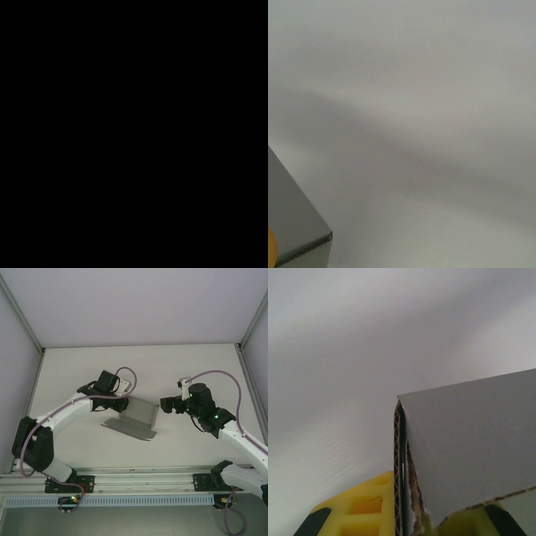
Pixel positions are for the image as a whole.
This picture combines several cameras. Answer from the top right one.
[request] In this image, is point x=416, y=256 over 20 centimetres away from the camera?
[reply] Yep.
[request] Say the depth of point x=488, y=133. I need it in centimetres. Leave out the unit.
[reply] 30.1
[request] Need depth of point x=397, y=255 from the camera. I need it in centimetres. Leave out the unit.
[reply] 26.2
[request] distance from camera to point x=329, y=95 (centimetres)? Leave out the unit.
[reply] 39.4
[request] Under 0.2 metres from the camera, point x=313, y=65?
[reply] Nope.
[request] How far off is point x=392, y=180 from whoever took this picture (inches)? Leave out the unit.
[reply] 11.9
